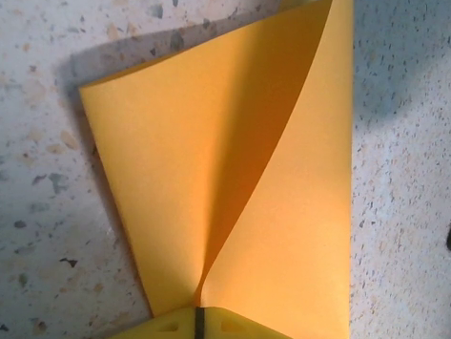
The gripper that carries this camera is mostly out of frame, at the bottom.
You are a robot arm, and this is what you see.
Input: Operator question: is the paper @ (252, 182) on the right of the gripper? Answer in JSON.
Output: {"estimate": true}
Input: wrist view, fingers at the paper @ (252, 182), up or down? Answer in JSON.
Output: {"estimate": "up"}
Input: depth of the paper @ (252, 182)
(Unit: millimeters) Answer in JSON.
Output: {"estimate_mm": 91}
